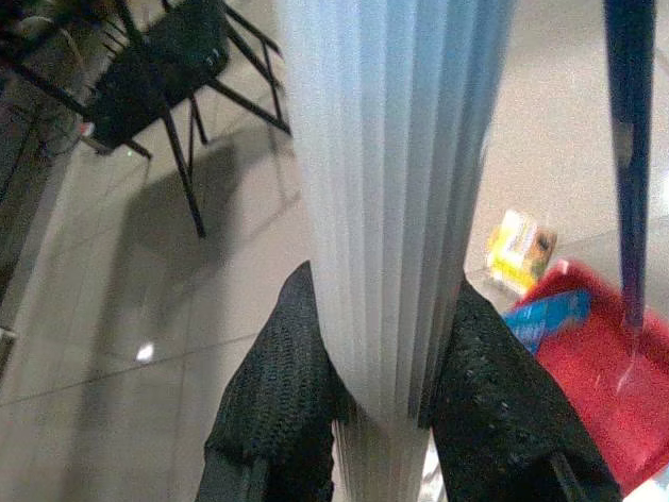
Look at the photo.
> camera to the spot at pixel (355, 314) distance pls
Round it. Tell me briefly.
The z-distance from the camera to the spot at pixel (355, 314) is 6 centimetres.
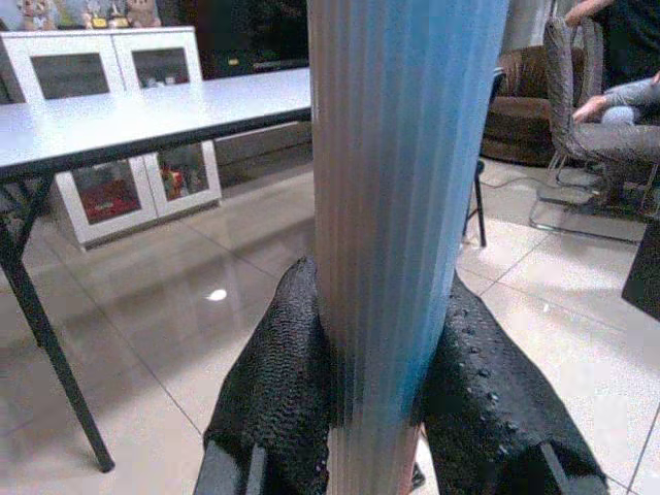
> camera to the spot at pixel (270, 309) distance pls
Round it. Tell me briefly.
The z-distance from the camera to the spot at pixel (270, 309) is 8 centimetres.
